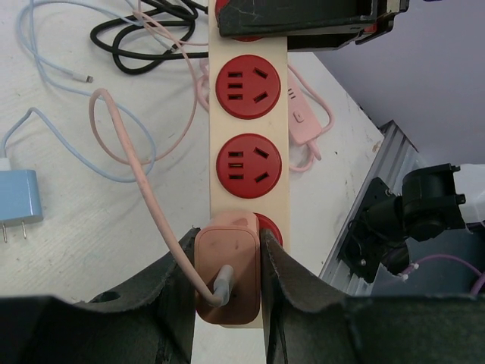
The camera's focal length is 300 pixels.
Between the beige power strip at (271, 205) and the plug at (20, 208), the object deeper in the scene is the plug.
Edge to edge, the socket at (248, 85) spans 3.6 cm.
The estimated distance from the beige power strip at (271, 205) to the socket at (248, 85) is 6.9 cm.
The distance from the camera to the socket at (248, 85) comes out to 16.6 cm.
